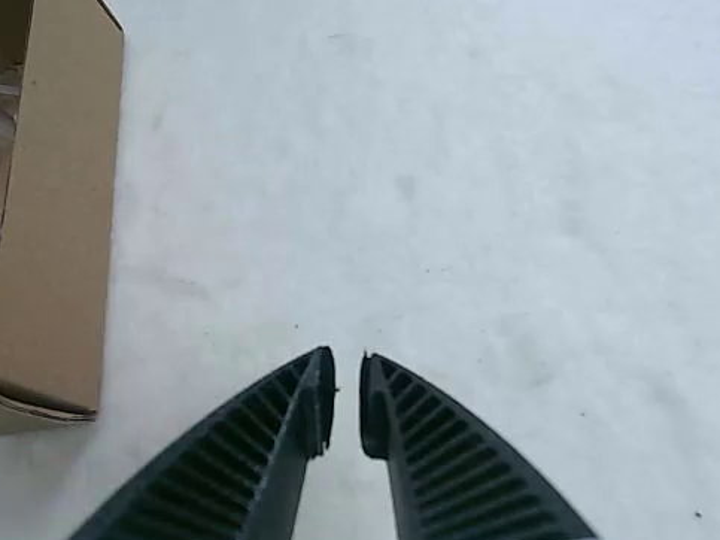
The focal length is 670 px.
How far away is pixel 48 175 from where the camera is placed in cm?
19.7

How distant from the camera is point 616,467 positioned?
168 mm

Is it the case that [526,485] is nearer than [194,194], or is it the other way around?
[526,485]

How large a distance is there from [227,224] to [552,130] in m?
0.108

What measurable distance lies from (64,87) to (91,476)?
0.120 meters

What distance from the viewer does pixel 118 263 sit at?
22.4 cm

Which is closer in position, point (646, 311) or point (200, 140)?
point (646, 311)

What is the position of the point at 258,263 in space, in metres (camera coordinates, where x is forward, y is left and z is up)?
(0.214, 0.032, 0.002)

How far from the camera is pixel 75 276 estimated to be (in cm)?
20.1

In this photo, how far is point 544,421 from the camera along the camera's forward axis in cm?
17.6

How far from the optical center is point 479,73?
225mm

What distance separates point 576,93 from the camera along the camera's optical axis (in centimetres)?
21.4

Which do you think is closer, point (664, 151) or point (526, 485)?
point (526, 485)

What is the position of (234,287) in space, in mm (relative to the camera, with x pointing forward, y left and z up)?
(212, 39, -5)

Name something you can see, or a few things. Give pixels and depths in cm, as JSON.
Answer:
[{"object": "box", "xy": [52, 185], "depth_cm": 19.9}]

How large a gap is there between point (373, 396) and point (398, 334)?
72 mm

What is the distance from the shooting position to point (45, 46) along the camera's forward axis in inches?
8.16

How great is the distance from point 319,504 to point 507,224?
0.316 ft
